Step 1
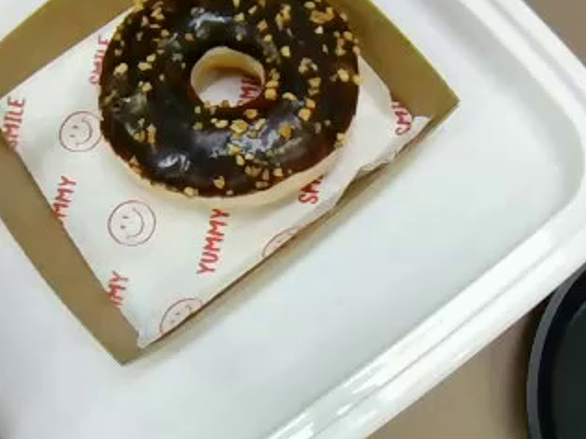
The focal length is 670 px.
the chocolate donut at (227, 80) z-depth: 24.4 cm
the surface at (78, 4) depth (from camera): 24.8 cm
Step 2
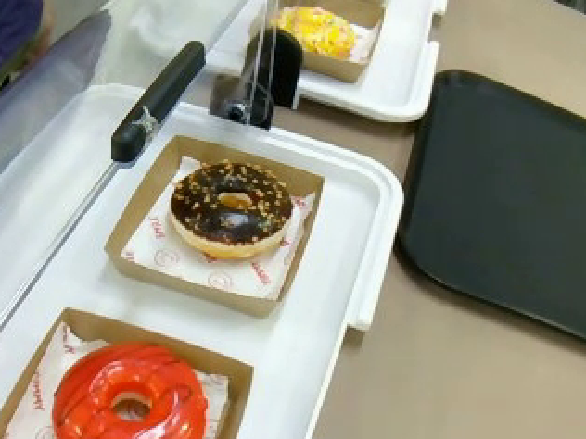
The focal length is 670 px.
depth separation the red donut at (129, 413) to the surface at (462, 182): 25.7 cm
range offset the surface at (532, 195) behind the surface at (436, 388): 17.8 cm
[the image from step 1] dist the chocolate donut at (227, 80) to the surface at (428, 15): 8.4 cm
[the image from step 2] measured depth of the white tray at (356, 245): 53.6 cm
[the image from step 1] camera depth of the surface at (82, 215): 24.4 cm
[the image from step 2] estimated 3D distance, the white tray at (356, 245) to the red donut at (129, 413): 23.7 cm
